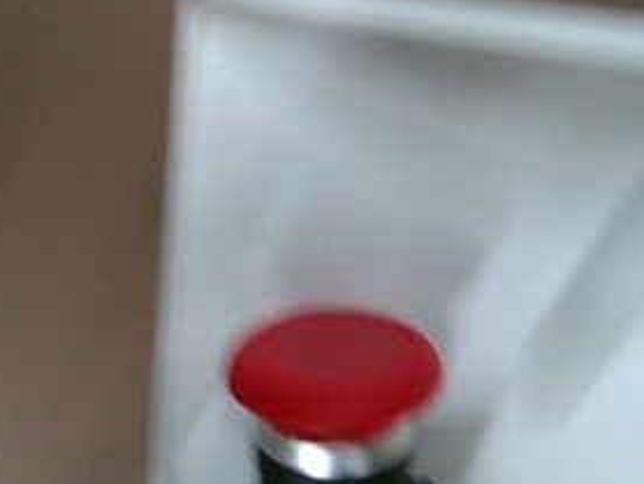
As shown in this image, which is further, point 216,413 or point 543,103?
point 216,413

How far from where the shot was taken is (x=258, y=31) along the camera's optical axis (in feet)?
0.904

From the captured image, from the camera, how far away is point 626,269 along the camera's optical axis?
273mm

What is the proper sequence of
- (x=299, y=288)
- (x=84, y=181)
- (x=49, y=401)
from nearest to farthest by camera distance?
(x=299, y=288) < (x=84, y=181) < (x=49, y=401)

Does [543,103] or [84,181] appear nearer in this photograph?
[543,103]

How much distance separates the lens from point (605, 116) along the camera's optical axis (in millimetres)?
260

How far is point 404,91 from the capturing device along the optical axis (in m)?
0.266

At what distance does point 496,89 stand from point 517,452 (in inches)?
4.66

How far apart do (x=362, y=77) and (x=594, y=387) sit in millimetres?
122

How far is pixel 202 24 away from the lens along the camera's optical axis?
0.280 m

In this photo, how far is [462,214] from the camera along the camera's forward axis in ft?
0.893

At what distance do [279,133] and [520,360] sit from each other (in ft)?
0.341

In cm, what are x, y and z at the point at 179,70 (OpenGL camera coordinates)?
(-4.8, 5.8, -30.5)

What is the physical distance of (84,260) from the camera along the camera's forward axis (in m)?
0.327

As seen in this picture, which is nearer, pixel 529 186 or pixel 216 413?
pixel 529 186

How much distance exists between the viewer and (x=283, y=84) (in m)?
0.275

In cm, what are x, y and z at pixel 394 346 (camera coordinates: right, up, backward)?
(1.9, -2.7, -23.6)

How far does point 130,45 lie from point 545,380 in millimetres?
176

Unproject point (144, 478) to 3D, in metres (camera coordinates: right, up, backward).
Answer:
(-0.071, -0.095, -0.359)

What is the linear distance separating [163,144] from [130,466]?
13.2 centimetres

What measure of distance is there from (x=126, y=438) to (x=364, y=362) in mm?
160

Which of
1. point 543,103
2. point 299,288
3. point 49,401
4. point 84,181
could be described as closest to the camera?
point 543,103

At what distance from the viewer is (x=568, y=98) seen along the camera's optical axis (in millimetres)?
260
